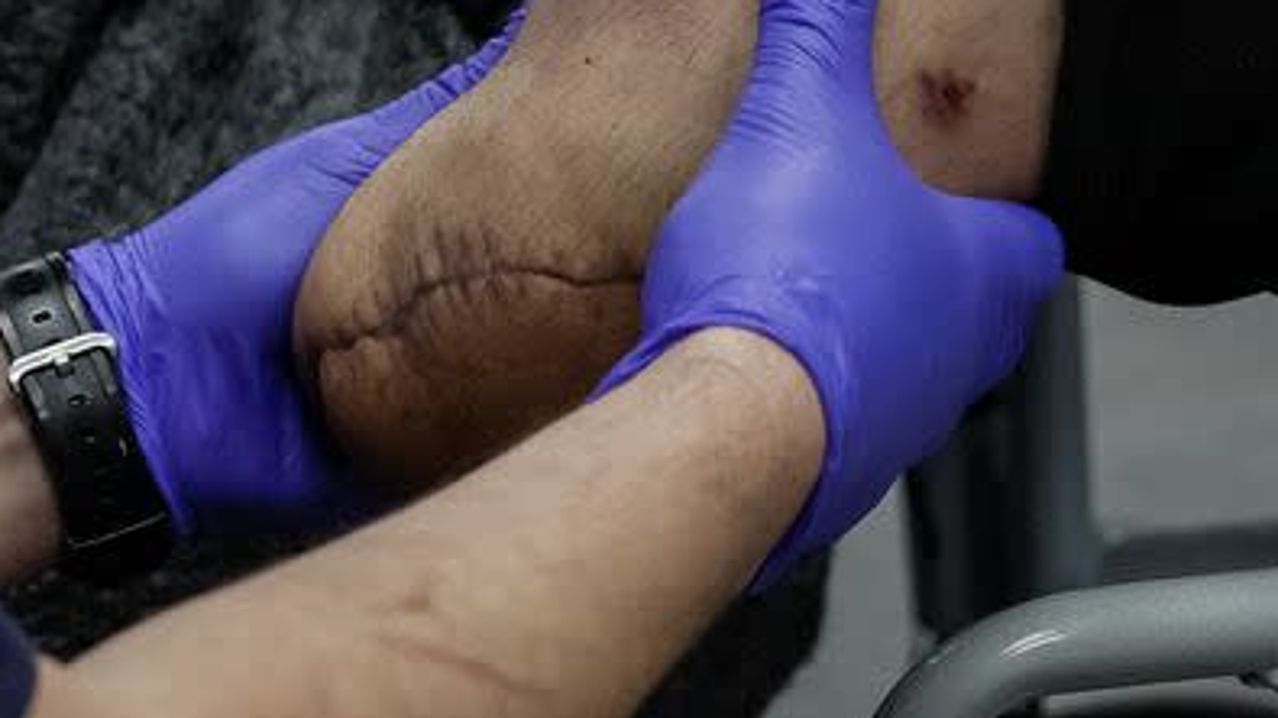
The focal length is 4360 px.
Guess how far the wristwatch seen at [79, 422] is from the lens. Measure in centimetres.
106.4

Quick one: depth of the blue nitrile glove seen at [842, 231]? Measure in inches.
37.3

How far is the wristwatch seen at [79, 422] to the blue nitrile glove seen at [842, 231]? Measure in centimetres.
22.3

